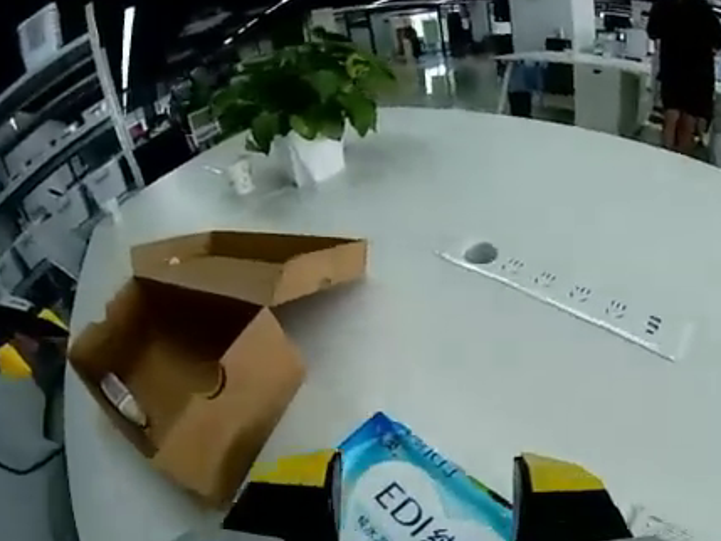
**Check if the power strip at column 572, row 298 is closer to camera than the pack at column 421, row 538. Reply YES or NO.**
NO

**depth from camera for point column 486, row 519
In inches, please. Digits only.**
6.1

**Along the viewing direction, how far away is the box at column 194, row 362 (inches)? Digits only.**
15.0

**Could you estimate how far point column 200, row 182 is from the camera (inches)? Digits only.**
42.3

